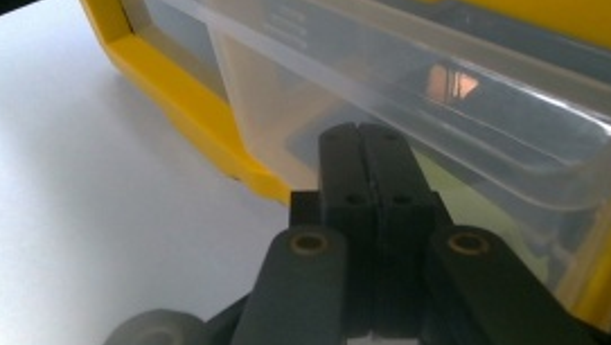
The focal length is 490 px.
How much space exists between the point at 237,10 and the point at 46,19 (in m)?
0.299

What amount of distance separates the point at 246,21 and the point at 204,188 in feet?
0.366

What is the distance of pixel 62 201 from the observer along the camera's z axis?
21.0 centimetres

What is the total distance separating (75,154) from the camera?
0.757 ft

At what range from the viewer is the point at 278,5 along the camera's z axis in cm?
9.4

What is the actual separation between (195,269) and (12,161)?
12.1 cm

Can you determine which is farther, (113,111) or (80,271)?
(113,111)

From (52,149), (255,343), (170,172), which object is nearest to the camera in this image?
(255,343)

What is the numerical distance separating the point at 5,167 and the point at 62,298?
3.53 inches

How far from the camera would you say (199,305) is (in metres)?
0.167

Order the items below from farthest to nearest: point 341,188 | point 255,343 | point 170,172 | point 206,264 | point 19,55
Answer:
point 19,55, point 170,172, point 206,264, point 341,188, point 255,343

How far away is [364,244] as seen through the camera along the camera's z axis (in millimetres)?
77

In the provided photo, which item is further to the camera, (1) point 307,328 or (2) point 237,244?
(2) point 237,244

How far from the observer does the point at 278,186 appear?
0.578 ft

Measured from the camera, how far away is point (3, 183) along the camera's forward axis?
0.223 m

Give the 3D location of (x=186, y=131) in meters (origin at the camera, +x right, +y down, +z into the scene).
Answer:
(-0.053, -0.018, 0.219)

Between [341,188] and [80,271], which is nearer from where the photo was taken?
[341,188]

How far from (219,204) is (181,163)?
33 millimetres

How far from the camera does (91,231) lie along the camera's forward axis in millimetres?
196

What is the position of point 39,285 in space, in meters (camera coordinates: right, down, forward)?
(-0.096, 0.040, 0.181)

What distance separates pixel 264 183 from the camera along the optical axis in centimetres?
17.9

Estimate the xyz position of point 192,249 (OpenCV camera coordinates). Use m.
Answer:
(-0.041, 0.028, 0.184)
